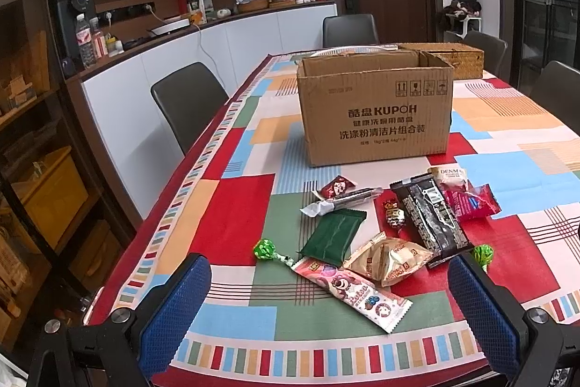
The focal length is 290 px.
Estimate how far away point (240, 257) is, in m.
0.322
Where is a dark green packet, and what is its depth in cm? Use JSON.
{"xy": [333, 234], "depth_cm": 32.4}
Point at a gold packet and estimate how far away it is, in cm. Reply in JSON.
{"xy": [389, 260], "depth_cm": 25.5}
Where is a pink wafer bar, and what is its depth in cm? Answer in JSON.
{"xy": [351, 293], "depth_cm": 25.9}
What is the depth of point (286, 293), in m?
0.277
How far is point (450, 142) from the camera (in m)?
0.490
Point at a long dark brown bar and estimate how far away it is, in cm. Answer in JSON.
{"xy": [431, 218], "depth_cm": 31.3}
